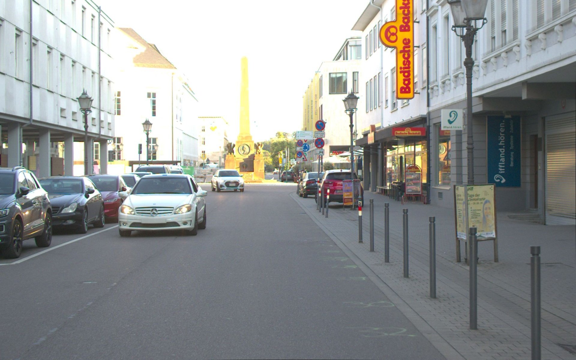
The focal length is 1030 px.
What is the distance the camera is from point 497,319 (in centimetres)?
1064

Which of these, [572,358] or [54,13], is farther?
[54,13]

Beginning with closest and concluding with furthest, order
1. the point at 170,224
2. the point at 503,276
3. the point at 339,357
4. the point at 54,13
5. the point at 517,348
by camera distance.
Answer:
the point at 339,357 < the point at 517,348 < the point at 503,276 < the point at 170,224 < the point at 54,13

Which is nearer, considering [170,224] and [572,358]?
[572,358]

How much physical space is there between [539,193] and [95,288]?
79.1 ft

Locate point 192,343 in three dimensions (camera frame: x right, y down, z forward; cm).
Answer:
(-81, 143, 885)

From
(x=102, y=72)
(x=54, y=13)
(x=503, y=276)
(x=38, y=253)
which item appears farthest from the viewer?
(x=102, y=72)

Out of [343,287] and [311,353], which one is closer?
[311,353]

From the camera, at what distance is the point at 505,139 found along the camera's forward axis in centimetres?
3468

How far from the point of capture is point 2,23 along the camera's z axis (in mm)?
39283

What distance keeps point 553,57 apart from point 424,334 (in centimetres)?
1689

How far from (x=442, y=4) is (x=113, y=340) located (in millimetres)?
35013

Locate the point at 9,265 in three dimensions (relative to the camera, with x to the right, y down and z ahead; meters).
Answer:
(-4.36, 1.39, 16.21)

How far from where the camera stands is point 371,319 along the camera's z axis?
34.1 ft

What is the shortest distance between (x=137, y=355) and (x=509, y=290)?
21.0 ft

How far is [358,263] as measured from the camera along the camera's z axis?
1638 cm

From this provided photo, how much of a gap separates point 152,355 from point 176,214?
14.8 m

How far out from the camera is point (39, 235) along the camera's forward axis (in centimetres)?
1843

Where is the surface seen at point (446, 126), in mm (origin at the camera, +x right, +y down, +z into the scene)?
(6552, -2012, 41954)

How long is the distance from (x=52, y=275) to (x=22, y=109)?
29.4m

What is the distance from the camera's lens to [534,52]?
1060 inches

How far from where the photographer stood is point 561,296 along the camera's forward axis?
1244 cm

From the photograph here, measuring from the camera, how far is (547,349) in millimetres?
8927
